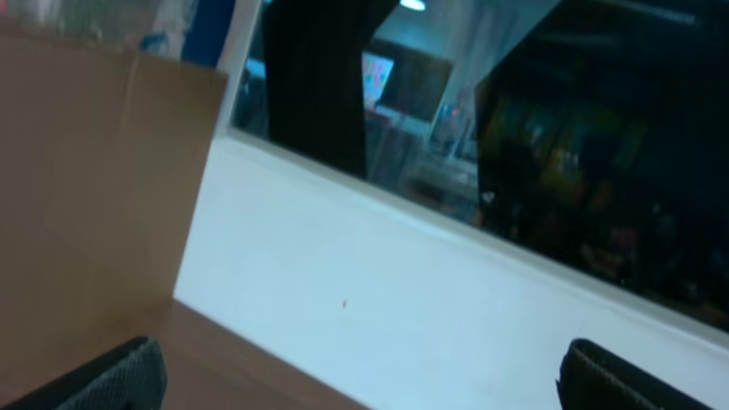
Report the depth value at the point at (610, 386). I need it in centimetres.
about 7.7 cm
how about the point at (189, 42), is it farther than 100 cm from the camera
no
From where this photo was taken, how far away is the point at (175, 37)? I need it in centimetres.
about 72.8 cm
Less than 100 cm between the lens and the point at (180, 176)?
yes
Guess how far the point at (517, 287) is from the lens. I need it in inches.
about 26.8 in
